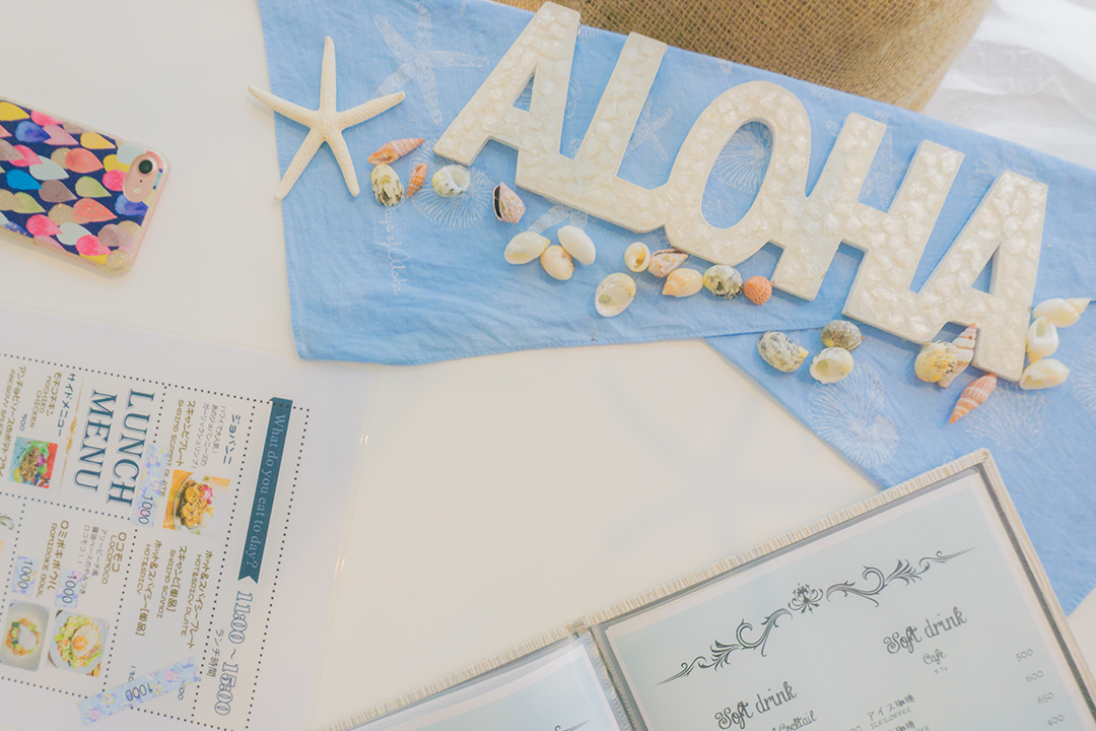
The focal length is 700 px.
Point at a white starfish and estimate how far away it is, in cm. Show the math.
Pixel: (325, 123)
Edge pixels: (279, 200), (334, 44)
Size in the image = √((334 − 279)² + (200 − 44)²) = 165 px
Physical size ≈ 9.2 cm
Distance = focal length × physical size ÷ size in the image = 700 × 9.2 ÷ 165 = 39.0 cm
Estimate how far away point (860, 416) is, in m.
0.383
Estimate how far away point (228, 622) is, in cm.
38.4
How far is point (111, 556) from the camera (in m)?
0.389
